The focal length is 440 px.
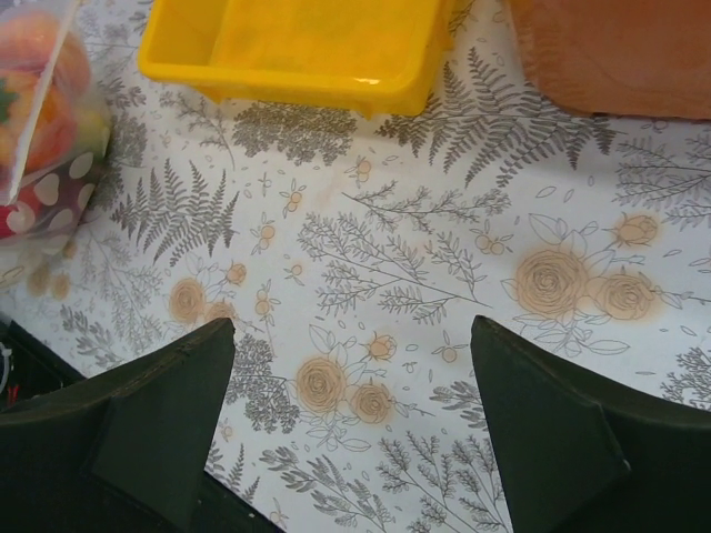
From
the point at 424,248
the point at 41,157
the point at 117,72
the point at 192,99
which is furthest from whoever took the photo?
the point at 117,72

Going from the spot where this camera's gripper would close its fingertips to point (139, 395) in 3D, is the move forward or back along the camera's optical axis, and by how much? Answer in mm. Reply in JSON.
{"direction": "back", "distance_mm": 64}

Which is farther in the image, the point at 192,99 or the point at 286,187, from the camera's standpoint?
the point at 192,99

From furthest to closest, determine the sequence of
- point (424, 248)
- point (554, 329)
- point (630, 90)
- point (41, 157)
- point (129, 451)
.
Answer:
point (41, 157), point (424, 248), point (554, 329), point (630, 90), point (129, 451)

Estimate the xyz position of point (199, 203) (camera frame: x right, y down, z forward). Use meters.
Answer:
(-0.140, -0.061, 0.389)

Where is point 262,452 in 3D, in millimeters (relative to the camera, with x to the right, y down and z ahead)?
(-71, 138, 331)

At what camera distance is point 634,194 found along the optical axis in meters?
0.26

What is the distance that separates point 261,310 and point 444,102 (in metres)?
0.21

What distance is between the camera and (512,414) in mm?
111

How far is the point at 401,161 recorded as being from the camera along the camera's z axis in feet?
1.04

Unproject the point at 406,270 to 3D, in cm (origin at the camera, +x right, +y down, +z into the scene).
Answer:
(3.5, -0.1, 30.5)

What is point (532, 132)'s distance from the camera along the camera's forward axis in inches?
11.14

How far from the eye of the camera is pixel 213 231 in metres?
0.38

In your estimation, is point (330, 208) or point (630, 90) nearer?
point (630, 90)

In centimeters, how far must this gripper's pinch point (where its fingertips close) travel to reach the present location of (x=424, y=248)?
16.4

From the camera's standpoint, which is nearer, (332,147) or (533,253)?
(533,253)

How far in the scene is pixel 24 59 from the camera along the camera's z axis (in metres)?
0.36

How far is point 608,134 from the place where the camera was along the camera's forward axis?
0.27 meters

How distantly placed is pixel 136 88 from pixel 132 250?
172 mm

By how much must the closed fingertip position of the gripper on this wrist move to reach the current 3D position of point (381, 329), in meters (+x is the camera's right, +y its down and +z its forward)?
(0.019, 0.021, 0.157)

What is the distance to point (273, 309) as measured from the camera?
34.3cm

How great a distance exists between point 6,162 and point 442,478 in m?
0.39

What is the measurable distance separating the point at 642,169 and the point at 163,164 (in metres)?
0.39

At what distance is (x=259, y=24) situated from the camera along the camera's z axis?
386mm

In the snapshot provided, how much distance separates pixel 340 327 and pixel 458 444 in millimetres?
112

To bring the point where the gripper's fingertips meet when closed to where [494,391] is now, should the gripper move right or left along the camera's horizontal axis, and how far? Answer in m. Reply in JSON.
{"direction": "right", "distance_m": 0.041}

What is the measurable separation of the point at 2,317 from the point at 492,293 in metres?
0.53
